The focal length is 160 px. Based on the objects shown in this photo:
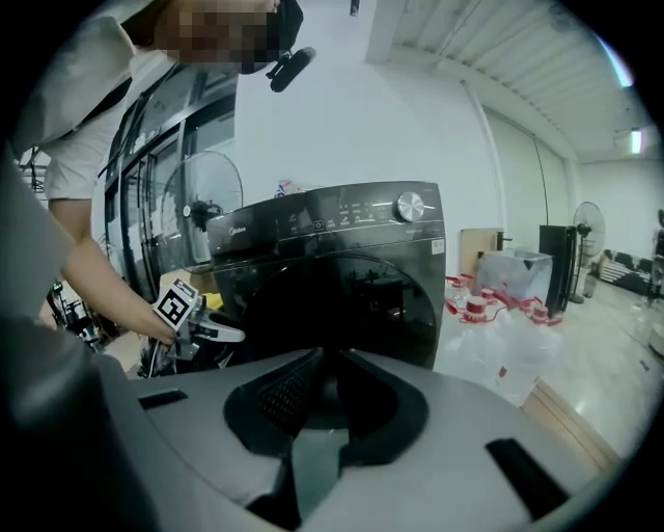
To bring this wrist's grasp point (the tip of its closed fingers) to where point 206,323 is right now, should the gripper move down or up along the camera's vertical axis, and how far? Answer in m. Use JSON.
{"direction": "down", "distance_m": 0.054}

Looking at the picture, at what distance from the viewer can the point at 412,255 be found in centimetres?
33.2

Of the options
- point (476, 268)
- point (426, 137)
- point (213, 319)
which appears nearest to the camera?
point (213, 319)

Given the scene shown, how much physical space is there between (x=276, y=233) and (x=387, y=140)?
1.242m

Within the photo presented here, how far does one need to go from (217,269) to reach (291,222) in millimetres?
232

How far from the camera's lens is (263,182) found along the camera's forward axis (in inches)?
40.47

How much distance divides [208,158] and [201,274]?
1.333 metres

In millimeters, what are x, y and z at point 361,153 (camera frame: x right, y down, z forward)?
(212, -870, 989)

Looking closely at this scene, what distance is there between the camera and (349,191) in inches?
11.84

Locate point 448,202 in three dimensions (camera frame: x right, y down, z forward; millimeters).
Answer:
(961, -575, 1069)

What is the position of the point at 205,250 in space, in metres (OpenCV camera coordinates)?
(-1.412, -0.228, 1.467)

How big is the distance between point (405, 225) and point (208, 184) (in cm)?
202.1

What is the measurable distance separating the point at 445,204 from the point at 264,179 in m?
1.448

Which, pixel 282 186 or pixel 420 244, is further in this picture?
pixel 282 186

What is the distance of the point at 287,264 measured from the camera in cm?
33.0

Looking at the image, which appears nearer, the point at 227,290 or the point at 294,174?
the point at 227,290

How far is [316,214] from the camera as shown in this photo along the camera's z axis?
0.309 metres

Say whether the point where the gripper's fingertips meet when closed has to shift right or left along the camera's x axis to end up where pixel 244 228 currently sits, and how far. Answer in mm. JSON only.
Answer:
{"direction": "left", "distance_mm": 191}

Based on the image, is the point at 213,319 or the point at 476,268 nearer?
the point at 213,319

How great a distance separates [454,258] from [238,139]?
2.063 metres

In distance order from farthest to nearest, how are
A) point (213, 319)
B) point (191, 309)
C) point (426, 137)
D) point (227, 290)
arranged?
1. point (426, 137)
2. point (227, 290)
3. point (213, 319)
4. point (191, 309)

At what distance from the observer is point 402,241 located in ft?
1.066

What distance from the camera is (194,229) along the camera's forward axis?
1.395 m

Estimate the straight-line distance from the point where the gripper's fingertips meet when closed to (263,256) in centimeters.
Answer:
28.1

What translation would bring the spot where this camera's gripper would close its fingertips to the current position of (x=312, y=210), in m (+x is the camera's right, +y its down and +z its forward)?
(-0.034, -0.178, 0.201)

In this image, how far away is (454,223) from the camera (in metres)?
1.106

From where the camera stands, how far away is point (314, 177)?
3.382ft
